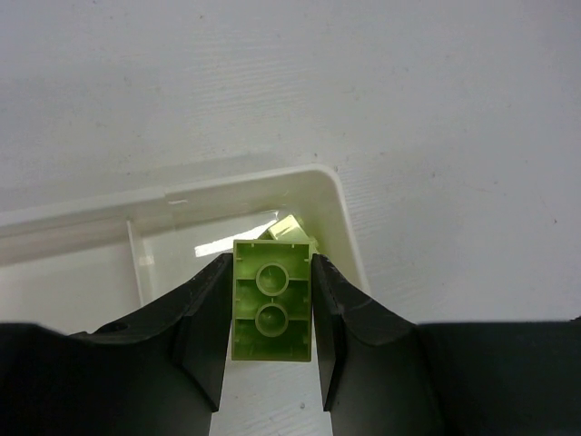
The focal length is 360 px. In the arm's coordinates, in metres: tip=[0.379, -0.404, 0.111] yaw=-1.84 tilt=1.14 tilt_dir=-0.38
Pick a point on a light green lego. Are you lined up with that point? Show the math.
Light green lego: pixel (270, 300)
Spot straight below the gripper: (278, 261)
Offset right in the image ≈ -0.004 m
Offset up in the image ≈ -0.016 m
Image right, in the arm's axes = (cos(yaw), sin(yaw)) = (cos(-1.84), sin(-1.84)) = (-0.266, -0.964)
Image up, in the arm's axes = (-sin(yaw), cos(yaw)) = (0.964, -0.266)
Move = offset right · image right + offset up · image up = -0.004 · (-0.266, -0.964) + (-0.016) · (0.964, -0.266) = (-0.014, 0.008) m
Goal = tip + move = (0.379, -0.404) + (-0.014, 0.008) = (0.365, -0.396) m
Length of the move = √((-0.014)² + 0.008²) = 0.016 m
Lined up (within 0.02 m)? 0.016 < 0.02, so yes
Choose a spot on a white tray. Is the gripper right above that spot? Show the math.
White tray: pixel (345, 218)
Spot straight below the gripper: (278, 261)
Offset right in the image ≈ 0.046 m
Offset up in the image ≈ 0.030 m
Image right, in the arm's axes = (cos(yaw), sin(yaw)) = (cos(-1.84), sin(-1.84)) = (-0.266, -0.964)
Image up, in the arm's axes = (-sin(yaw), cos(yaw)) = (0.964, -0.266)
Move = offset right · image right + offset up · image up = 0.046 · (-0.266, -0.964) + 0.030 · (0.964, -0.266) = (0.017, -0.052) m
Goal = tip + move = (0.379, -0.404) + (0.017, -0.052) = (0.396, -0.456) m
Length of the move = √(0.017² + (-0.052)²) = 0.055 m
Lined up (within 0.02 m)? 0.055 ≥ 0.02, so no
